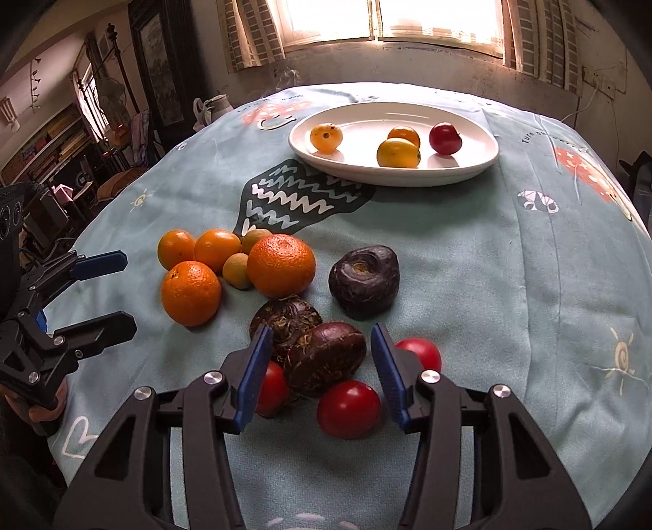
Q: Which object has the greater depth, the white oval plate near (366, 118) or the dark wrinkled fruit near (326, 357)? Answer in a sentence.
A: The white oval plate lies farther out.
Q: the spot at (491, 365) or the spot at (442, 312) nearer to camera
Answer in a sentence.
A: I'd say the spot at (491, 365).
Q: For this photo, is the spot at (298, 410) or the spot at (353, 233) closer to the camera? Tell me briefly.
A: The spot at (298, 410), I think.
Q: Find the depth of the spot at (525, 198). Answer in a sentence.
A: The depth is 18.1 centimeters.
Q: Tell me if the spot at (435, 71) is nearer to the camera than 30 centimeters.
A: No
Q: What's the range from the camera to the spot at (337, 433)? Tell me briefly.
A: Maybe 9.7 centimeters.
Q: What's the straight distance from the dark wrinkled fruit near (326, 357) over to the white oval plate near (366, 118)? Answer in a sentence.
A: The distance is about 36.3 centimeters.
